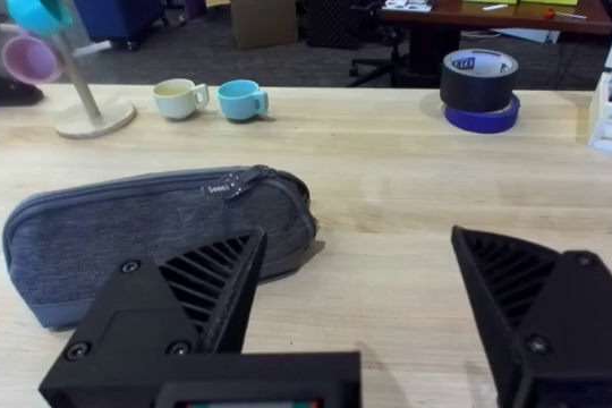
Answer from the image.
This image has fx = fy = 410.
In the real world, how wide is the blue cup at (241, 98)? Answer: 6.4 cm
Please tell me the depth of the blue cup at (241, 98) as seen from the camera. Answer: 53.8 cm
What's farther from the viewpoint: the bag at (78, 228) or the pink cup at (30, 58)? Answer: the pink cup
